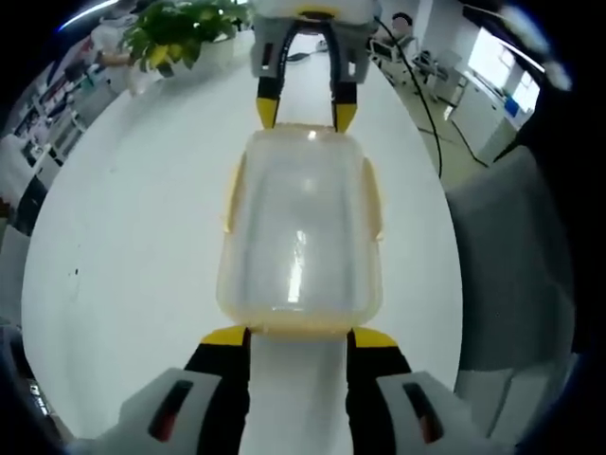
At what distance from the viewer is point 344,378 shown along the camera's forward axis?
155mm

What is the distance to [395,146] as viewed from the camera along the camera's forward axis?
285 millimetres

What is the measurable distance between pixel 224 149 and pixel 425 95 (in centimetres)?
360.9

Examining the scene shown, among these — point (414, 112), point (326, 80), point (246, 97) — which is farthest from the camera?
point (414, 112)

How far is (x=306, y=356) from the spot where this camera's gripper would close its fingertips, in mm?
76

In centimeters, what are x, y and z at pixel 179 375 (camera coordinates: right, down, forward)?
(-4.3, 5.0, 4.8)

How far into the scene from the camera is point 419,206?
0.238 meters

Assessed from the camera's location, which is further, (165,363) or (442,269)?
(442,269)

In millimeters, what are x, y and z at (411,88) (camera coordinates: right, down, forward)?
(1793, -2358, 2200)

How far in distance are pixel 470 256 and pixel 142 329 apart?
443 mm

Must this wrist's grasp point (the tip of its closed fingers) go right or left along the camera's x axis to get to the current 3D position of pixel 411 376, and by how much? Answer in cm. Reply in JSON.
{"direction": "right", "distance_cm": 4.3}

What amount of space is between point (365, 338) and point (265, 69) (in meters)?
0.206

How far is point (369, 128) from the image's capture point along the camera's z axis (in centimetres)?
29.9

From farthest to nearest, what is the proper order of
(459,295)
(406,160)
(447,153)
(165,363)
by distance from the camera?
1. (447,153)
2. (406,160)
3. (459,295)
4. (165,363)

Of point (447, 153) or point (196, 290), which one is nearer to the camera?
point (196, 290)

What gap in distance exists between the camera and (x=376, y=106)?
1.110ft

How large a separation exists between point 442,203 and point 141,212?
17.40 inches

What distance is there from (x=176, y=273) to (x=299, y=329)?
0.159 m

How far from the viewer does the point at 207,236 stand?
209 millimetres

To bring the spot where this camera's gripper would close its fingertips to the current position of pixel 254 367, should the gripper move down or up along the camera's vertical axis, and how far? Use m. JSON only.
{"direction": "down", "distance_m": 0.075}

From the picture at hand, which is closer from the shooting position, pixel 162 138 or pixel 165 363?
pixel 165 363

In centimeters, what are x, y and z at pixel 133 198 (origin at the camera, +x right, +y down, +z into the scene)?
(-26.2, -5.7, 22.8)

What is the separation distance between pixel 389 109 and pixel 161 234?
1.559 feet

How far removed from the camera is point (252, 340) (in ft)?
0.550

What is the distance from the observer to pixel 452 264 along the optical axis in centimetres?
20.5

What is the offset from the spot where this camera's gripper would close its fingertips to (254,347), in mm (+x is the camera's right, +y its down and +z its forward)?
(-41, 56, 41)

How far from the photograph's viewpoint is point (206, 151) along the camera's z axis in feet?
0.865
